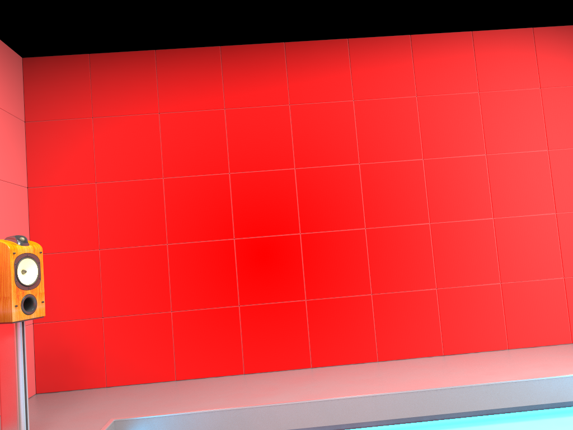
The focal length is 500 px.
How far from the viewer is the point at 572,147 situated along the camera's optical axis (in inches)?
154

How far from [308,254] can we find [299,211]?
33cm

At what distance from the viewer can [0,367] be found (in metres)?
2.42

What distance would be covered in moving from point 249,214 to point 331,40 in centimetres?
152

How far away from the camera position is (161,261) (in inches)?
145

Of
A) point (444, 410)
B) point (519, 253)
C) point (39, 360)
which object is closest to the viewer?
point (444, 410)

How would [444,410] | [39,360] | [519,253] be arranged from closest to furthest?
[444,410] < [39,360] < [519,253]

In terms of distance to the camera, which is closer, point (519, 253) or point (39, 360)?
point (39, 360)

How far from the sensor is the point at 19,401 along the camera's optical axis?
2.38m

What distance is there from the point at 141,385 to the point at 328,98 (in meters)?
2.54

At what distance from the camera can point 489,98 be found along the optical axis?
3913 mm

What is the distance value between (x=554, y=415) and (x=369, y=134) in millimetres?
2250

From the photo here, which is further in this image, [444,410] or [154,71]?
[154,71]

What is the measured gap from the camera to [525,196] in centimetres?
386

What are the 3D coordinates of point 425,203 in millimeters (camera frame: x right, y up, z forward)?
(1070, 88, 3819)

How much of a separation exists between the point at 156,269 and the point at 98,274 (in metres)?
0.42

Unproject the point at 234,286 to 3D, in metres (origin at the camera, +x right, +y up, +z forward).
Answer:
(-0.39, -0.53, 3.70)

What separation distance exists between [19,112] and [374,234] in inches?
110

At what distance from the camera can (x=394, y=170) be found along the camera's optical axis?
3.83m

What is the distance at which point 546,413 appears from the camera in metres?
3.06

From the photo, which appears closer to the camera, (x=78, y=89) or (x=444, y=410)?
(x=444, y=410)

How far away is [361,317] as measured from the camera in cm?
373

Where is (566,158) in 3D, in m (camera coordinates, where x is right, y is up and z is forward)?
(2.20, 0.45, 3.90)
